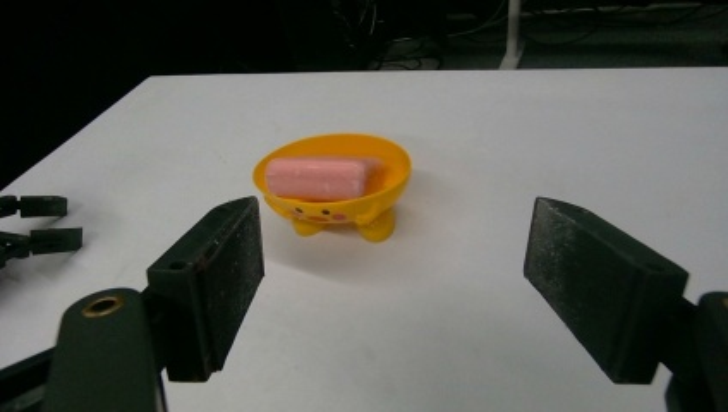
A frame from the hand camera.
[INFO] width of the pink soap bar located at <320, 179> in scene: 1.1 in.
